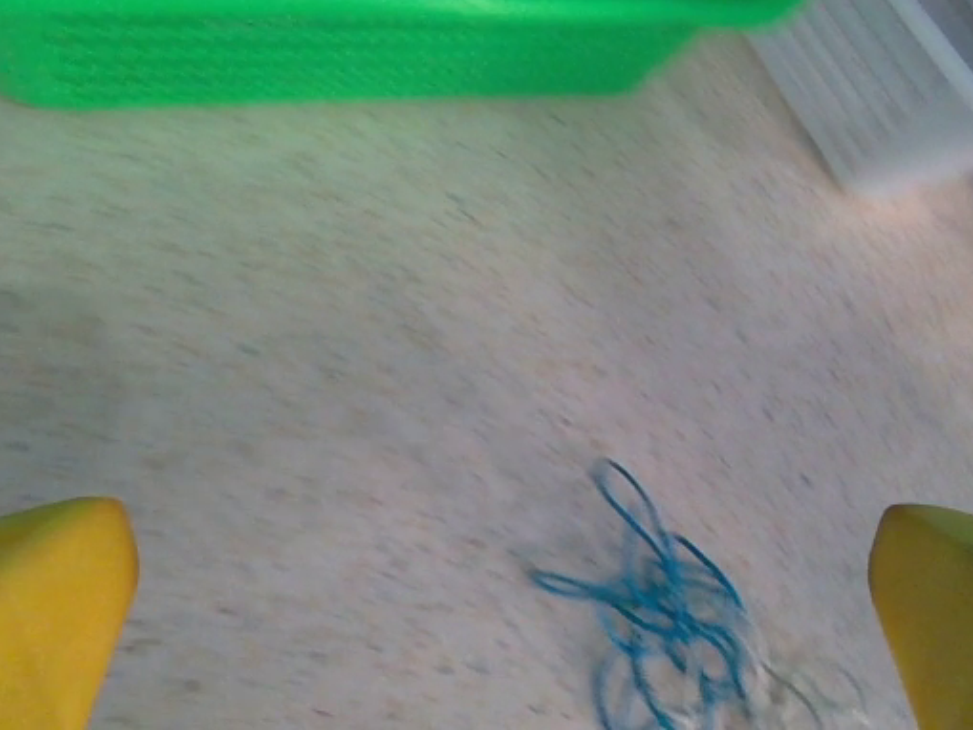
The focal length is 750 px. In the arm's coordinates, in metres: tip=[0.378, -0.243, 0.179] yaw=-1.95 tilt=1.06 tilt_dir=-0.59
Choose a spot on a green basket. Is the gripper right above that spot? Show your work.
Green basket: at (358, 50)
Where the gripper would land: (312, 644)
Gap right in the image ≈ -0.017 m (measured in the arm's xy plane; from this camera angle, the point appears right of the landing spot)
Gap up in the image ≈ 0.194 m
Image right, in the arm's axes = (cos(yaw), sin(yaw)) = (cos(-1.95), sin(-1.95)) = (-0.370, -0.929)
Image up, in the arm's axes = (-sin(yaw), cos(yaw)) = (0.929, -0.370)
Move = gap right × image right + gap up × image up = -0.017 × (-0.370, -0.929) + 0.194 × (0.929, -0.370) = (0.187, -0.056) m
Target = tip + move = (0.378, -0.243) + (0.187, -0.056) = (0.565, -0.299) m
Distance to move = √(0.187² + (-0.056)²) = 0.195 m
Lined up (within 0.02 m)? 0.195 ≥ 0.02, so no
